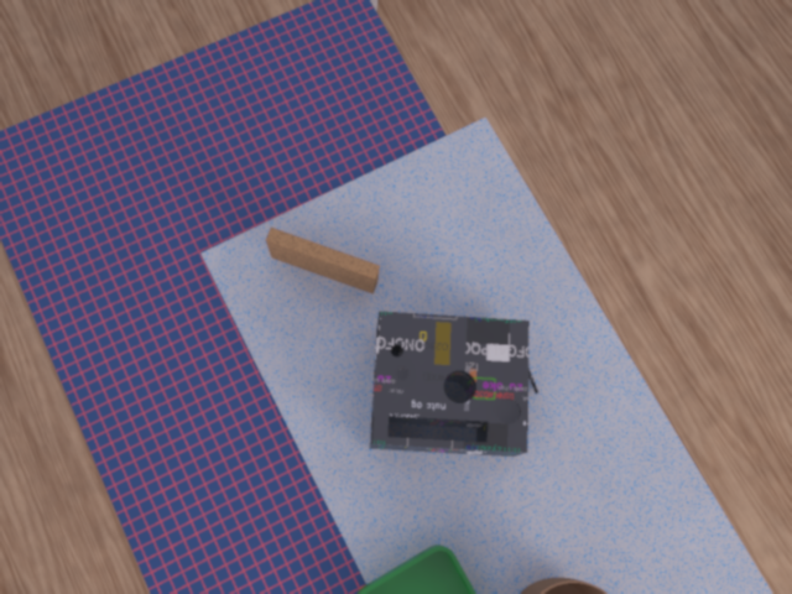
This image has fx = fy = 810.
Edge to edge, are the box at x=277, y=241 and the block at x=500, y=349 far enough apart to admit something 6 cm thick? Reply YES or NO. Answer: NO
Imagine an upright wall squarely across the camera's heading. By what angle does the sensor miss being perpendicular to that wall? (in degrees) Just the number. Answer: 14
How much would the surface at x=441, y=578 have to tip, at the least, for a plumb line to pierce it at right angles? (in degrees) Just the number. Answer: 0
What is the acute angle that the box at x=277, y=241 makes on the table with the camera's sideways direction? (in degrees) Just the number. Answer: 19
